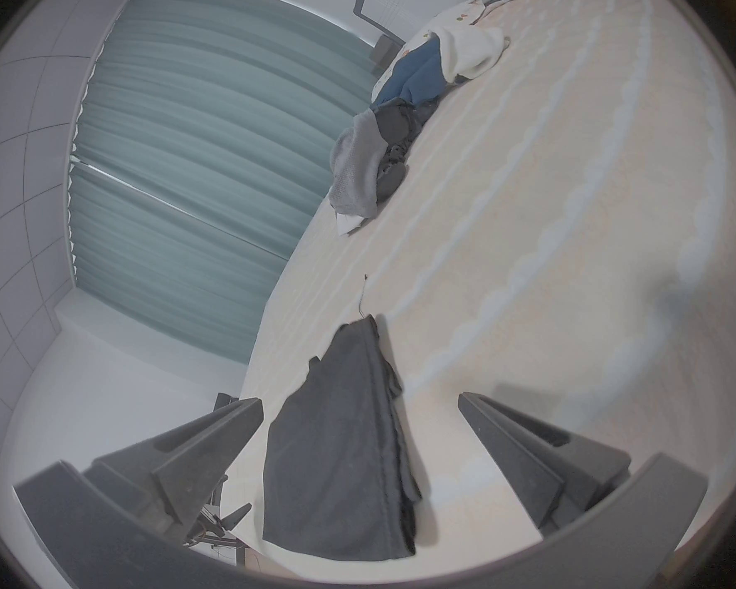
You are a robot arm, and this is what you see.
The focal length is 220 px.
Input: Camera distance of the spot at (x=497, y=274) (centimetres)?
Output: 13.2 cm
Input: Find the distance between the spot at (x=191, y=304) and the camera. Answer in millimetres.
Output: 1771 mm
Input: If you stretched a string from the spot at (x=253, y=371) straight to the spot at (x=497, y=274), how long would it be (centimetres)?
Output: 102.2 cm
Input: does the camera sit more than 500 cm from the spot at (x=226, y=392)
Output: no
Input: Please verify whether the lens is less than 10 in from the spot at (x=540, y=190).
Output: yes
